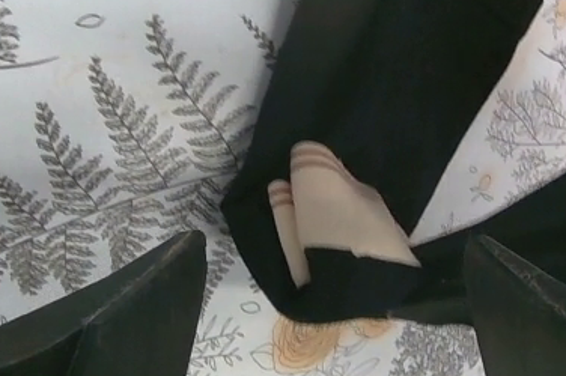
Is the black fabric at column 416, row 8 closer to the left or right edge of the photo?
right
Counting pixel columns from the left edge, does the black fabric at column 416, row 8 come after the middle column?
yes
